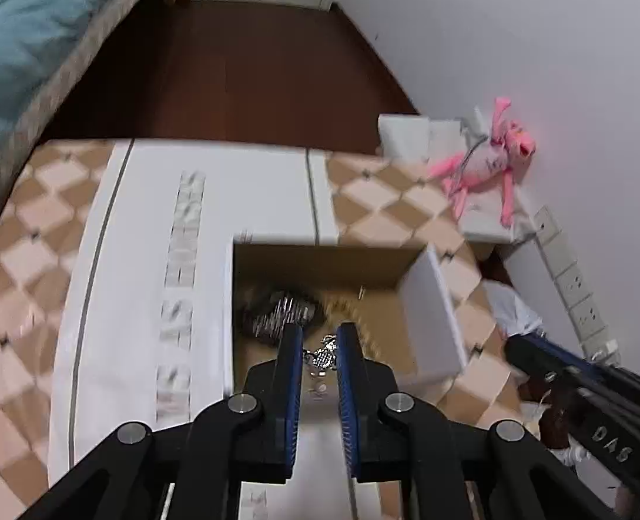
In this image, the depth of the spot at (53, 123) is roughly 0.94m.
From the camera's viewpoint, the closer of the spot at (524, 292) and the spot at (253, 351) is the spot at (253, 351).
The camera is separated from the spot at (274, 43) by 1.56m.
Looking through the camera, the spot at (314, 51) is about 1.60m away.
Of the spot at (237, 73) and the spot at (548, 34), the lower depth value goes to the spot at (548, 34).
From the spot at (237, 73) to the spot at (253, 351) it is 1.36m.
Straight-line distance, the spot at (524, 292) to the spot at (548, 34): 0.70m.
